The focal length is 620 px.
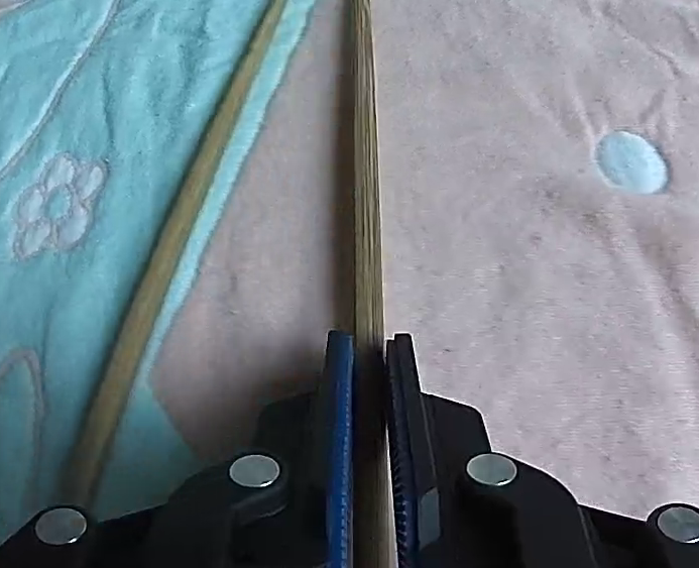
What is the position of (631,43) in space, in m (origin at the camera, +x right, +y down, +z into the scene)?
(0.090, -0.073, 0.171)

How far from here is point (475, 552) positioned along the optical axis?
7.3 cm

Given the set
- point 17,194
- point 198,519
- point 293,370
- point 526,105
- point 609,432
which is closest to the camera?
point 198,519

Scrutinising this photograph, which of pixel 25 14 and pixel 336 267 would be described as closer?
pixel 336 267

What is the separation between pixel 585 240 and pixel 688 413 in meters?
0.05

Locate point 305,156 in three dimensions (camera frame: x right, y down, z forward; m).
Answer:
(-0.012, -0.035, 0.170)

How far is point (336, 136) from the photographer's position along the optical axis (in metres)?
0.17

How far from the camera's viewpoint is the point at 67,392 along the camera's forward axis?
0.15m

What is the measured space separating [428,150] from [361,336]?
0.06 meters

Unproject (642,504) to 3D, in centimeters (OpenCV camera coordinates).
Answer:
(5.9, 4.7, 11.2)

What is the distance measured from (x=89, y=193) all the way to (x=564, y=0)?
6.64 inches

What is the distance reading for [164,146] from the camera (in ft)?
0.60

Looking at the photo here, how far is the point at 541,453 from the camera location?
0.400 ft

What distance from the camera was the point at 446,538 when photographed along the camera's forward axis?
0.248ft

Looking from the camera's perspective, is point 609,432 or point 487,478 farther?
point 609,432

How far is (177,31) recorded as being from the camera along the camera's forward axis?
211 millimetres

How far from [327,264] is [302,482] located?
2.95 inches

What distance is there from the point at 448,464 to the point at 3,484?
0.387 ft

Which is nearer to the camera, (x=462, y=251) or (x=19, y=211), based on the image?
(x=462, y=251)

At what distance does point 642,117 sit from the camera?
0.16 m

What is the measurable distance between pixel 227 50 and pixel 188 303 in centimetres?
9.6

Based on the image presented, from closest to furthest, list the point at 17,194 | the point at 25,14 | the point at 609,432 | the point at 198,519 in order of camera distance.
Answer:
the point at 198,519 < the point at 609,432 < the point at 17,194 < the point at 25,14

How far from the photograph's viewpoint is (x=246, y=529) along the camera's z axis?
0.08 m
